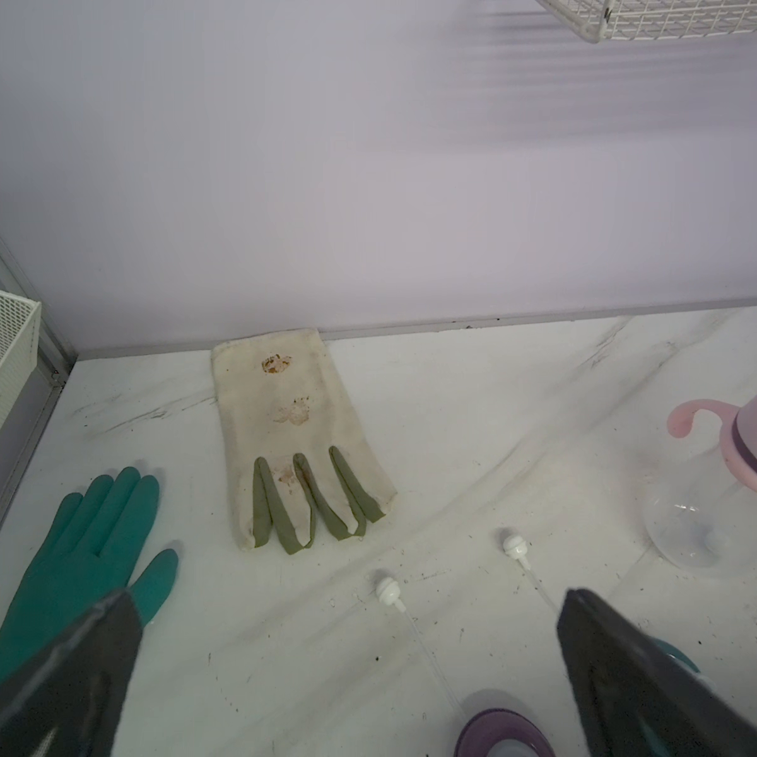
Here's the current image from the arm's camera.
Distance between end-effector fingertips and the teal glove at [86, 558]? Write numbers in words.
Thirty-four centimetres.
